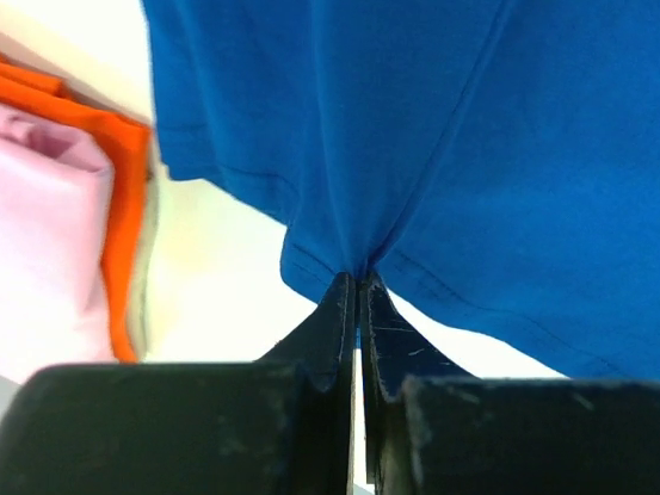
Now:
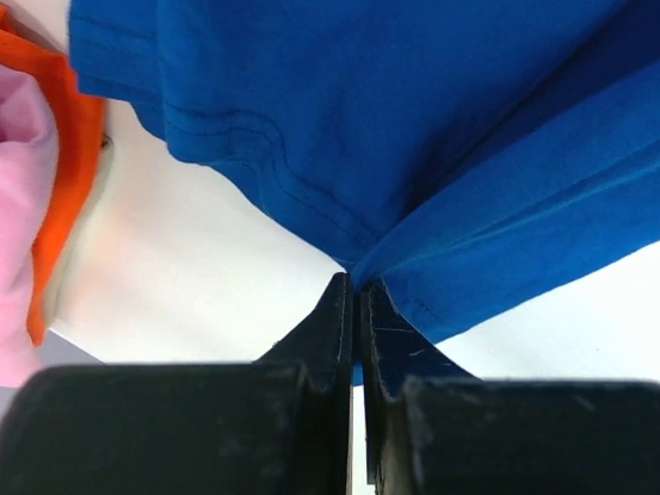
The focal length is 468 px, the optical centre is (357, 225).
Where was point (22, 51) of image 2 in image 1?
[75, 111]
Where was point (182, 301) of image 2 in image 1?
[237, 318]
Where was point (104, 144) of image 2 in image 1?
[148, 179]
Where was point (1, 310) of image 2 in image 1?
[83, 329]
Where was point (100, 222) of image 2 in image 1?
[161, 252]
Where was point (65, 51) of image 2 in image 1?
[109, 107]
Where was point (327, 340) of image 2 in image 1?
on the gripper
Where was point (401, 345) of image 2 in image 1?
on the gripper
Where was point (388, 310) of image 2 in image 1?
on the gripper
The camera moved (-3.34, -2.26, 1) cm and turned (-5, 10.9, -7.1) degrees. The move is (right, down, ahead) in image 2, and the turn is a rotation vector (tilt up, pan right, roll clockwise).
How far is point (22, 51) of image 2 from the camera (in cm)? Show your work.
Match in image 1: (75, 111)
Lens distortion: small
Corrected for the turn = (75, 111) rotated by (5, -10.9, 7.1) degrees = (-53, -1)
Parallax in x = -53 − 22 = -75 px
Pixels from centre = -53 − 357 = -410 px
Depth = (focal length × move right − pixels from centre × move ahead) / parallax = (468 × (-3.34) − (-410) × 1) / (-75) = (-1563.12 − (-410)) / (-75) = -1153.12 / (-75) = 15.4 cm
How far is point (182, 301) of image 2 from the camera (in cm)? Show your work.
Match in image 1: (237, 318)
Lens distortion: small
Corrected for the turn = (237, 318) rotated by (5, -10.9, 7.1) degrees = (129, 259)
Parallax in x = 129 − 182 = -53 px
Pixels from centre = 129 − 357 = -228 px
Depth = (focal length × move right − pixels from centre × move ahead) / parallax = (468 × (-3.34) − (-228) × 1) / (-53) = (-1563.12 − (-228)) / (-53) = -1335.12 / (-53) = 25.2 cm
